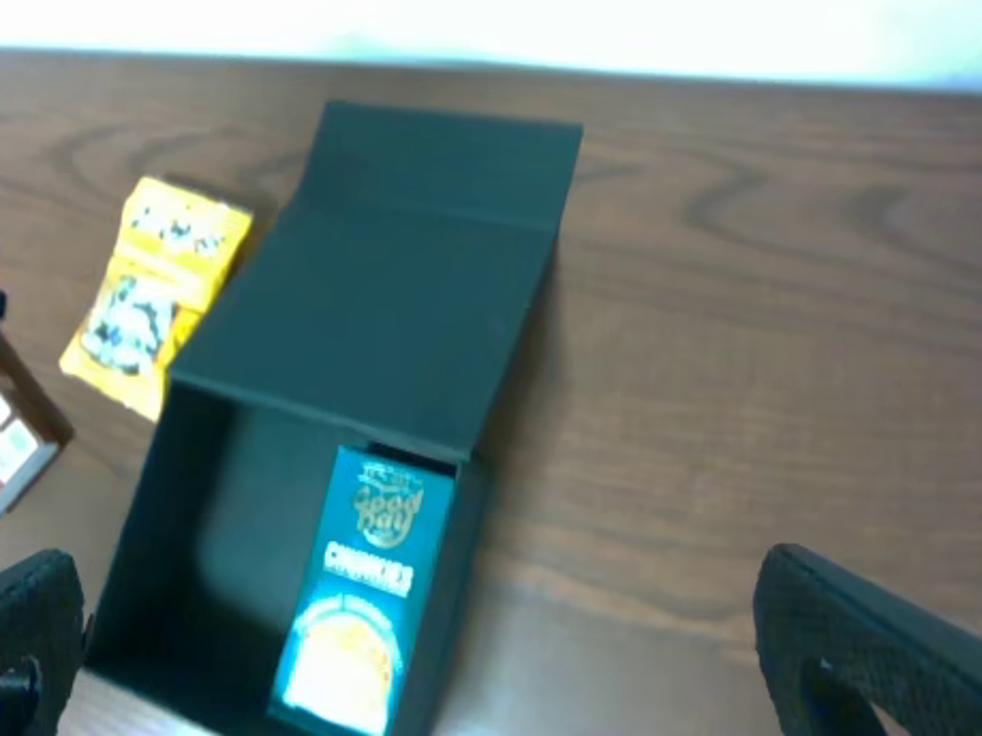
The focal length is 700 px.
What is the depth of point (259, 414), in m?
0.496
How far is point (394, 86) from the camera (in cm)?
53.0
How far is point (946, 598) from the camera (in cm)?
35.7
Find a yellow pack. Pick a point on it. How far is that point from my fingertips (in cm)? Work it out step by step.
Where the fingertips would meet: pixel (406, 602), depth ≈ 9.5 cm
Yellow pack: pixel (185, 230), depth ≈ 51.8 cm
Ahead = object depth - fingertip depth = 51.8 - 9.5 = 42.3 cm
Right of the fingertips ≈ -16.7 cm
Down from the fingertips ≈ -12.2 cm
Total distance = √(ahead² + right² + down²) = √(42.3² + (-16.7)² + (-12.2)²) = 47.1 cm
